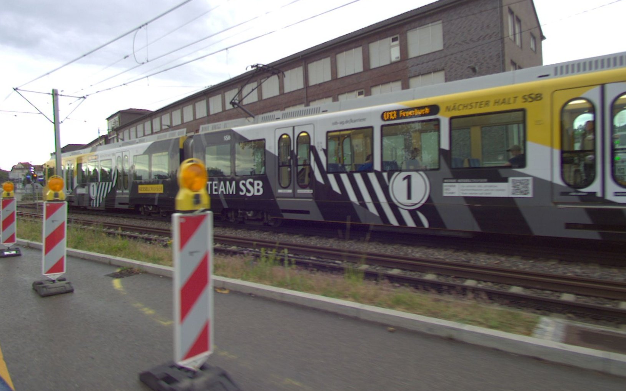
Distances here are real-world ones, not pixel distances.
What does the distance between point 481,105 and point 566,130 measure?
1604 millimetres

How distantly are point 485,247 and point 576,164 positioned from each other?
2.38 metres

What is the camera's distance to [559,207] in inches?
297

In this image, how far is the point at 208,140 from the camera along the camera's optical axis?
13.9 meters

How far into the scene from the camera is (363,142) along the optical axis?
1263 cm

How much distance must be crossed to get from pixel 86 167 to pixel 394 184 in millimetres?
18927

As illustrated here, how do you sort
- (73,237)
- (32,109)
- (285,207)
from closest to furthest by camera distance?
(73,237) → (285,207) → (32,109)

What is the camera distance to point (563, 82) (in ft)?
24.4

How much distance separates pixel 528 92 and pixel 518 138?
2.90 ft

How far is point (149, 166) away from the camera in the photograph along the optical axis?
16631 millimetres

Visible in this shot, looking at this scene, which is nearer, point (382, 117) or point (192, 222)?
point (382, 117)

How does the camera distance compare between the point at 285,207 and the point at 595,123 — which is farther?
the point at 285,207

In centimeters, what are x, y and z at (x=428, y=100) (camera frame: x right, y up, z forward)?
(265, 213, 900)

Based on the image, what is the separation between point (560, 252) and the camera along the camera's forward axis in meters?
8.00

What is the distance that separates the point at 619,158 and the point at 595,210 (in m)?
0.97

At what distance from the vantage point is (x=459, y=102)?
858cm

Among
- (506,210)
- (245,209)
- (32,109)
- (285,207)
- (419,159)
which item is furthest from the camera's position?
(32,109)

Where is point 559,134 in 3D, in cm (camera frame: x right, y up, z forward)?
(464, 113, 752)

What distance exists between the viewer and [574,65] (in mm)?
7622

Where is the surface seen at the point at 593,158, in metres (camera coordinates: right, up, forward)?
(4.97, 0.64, 7.14)

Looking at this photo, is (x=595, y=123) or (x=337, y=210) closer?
(x=595, y=123)

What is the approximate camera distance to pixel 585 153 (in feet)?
26.8

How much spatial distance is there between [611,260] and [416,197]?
370 centimetres
